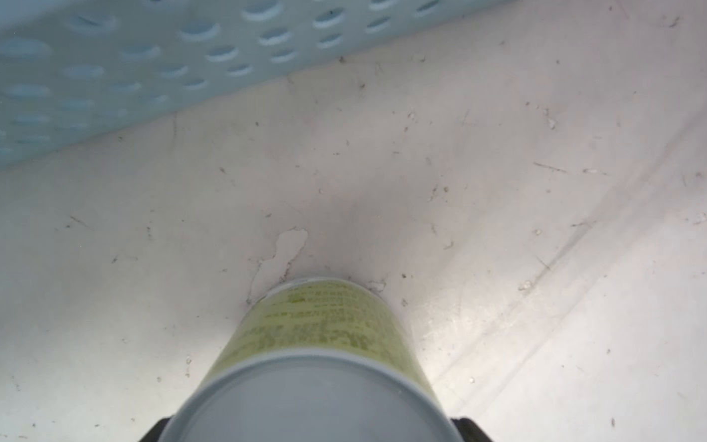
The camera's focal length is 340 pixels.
Query: So how far away from us is the point at (584, 46) in this picture, in metres?
Result: 0.132 m
Query: Please tell me the depth of the point at (593, 20) as seen from the camera. Use metres.
Result: 0.131 m
Query: What's the length of the vector from the point at (495, 348) to the point at (593, 20), in metres?
Result: 0.116 m
Query: I'd like to know the distance between the point at (510, 27) and the point at (700, 165). Use metres.
Result: 0.083 m
Query: Please determine how far apart the point at (452, 194) and the point at (236, 284) are. Use metres.
Result: 0.092 m
